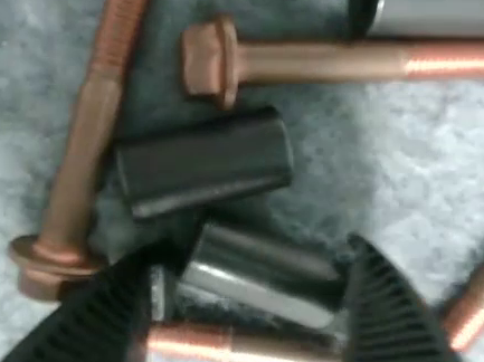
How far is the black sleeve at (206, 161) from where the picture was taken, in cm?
About 9.7 centimeters.
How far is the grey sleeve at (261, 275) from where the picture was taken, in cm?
About 10.5 centimeters.
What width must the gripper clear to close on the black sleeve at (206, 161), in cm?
About 1.6 centimeters.
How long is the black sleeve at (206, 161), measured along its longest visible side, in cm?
About 3.3 centimeters.
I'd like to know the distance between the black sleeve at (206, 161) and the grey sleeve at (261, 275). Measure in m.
About 0.028 meters.
